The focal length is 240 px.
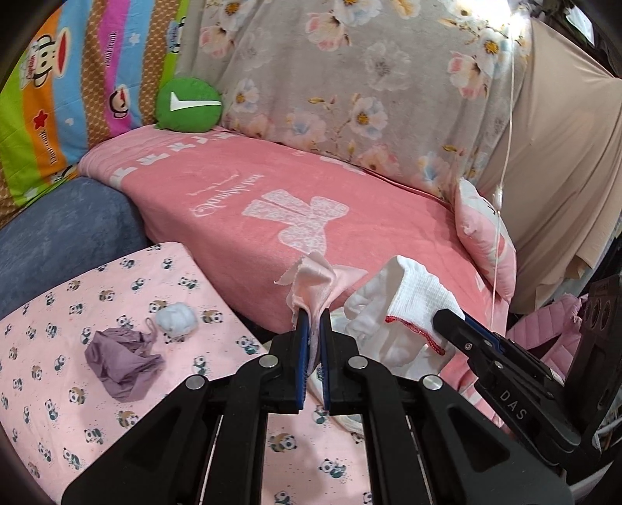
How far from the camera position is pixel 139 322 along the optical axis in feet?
0.960

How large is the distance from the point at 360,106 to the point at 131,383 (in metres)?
1.014

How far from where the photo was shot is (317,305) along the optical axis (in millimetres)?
118

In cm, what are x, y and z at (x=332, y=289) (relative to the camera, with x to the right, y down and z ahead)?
(0.9, 1.8, 12.4)

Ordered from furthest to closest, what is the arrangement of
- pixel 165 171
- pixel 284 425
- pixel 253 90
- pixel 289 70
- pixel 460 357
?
1. pixel 253 90
2. pixel 289 70
3. pixel 165 171
4. pixel 460 357
5. pixel 284 425

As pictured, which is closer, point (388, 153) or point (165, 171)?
point (165, 171)

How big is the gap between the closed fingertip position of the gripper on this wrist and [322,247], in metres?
0.369

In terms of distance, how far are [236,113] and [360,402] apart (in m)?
1.182

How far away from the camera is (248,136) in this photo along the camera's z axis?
1.018 m

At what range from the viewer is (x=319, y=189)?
705mm

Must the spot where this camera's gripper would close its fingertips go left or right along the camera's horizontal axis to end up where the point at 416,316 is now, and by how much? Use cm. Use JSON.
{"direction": "right", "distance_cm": 7.1}

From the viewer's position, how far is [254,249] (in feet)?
1.498

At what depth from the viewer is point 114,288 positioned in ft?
1.025

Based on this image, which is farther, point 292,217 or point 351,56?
point 351,56

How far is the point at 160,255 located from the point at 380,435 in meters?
0.494

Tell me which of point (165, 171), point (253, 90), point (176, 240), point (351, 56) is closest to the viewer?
point (176, 240)

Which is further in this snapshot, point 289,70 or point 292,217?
point 289,70

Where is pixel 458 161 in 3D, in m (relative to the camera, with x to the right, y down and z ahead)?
(0.559, -0.368, 0.769)

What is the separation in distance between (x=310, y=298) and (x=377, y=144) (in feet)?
2.961

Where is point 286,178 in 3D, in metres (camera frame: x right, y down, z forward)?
(-0.092, -0.233, 0.707)

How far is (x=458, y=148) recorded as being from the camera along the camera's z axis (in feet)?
2.443

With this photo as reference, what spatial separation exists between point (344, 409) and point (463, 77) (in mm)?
1010

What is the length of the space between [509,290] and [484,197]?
0.388 metres

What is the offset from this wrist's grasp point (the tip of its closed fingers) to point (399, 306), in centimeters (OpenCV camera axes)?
(5.7, 0.1, 2.6)

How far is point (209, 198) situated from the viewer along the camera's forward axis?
20.44 inches

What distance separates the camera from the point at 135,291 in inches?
12.92

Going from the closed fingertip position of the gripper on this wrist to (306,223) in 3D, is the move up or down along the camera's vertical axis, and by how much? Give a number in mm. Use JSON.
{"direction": "up", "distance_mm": 106}
